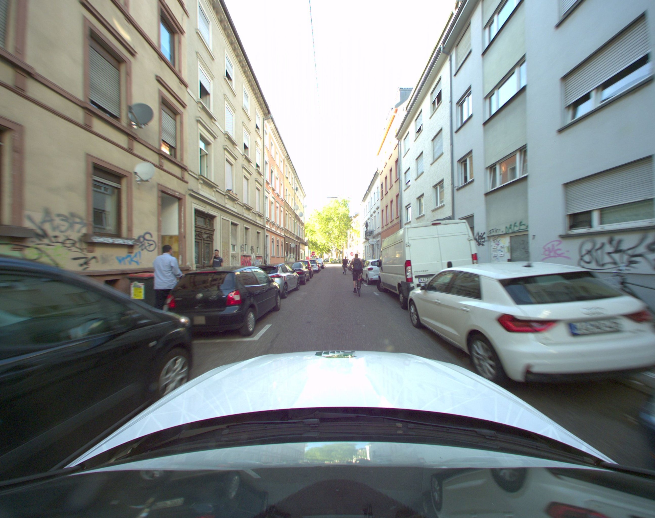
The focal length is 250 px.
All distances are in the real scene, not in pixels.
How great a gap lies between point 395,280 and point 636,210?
17.8ft

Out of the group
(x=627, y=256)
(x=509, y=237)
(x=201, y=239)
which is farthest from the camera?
(x=201, y=239)

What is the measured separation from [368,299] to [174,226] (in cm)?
820

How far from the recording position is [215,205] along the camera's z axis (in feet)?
40.6

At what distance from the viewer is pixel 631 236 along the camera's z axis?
4.83 m

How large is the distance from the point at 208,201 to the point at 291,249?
2374 centimetres

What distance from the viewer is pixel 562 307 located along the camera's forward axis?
261 cm

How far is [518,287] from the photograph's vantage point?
2907 mm

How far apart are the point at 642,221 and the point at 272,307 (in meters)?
8.74

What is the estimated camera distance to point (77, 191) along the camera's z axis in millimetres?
5829

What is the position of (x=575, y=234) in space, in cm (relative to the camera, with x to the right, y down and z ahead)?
(584, -55, 589)

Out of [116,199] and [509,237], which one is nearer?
[116,199]

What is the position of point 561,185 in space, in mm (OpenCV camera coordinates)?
(5898, -1831, 6295)

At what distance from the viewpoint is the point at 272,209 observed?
24975 millimetres

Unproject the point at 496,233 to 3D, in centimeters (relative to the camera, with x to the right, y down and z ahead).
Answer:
(594, -86, 886)

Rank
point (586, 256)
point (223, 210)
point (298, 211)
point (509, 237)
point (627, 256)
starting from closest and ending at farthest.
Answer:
point (627, 256)
point (586, 256)
point (509, 237)
point (223, 210)
point (298, 211)

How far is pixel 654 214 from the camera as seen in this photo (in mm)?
4476

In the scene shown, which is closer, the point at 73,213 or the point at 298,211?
the point at 73,213

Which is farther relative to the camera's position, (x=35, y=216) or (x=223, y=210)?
(x=223, y=210)

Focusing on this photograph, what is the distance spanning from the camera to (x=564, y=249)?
6216mm

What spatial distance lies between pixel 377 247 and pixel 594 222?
27.7 m

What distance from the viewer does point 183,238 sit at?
9.87 metres

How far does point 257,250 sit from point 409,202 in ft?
41.3
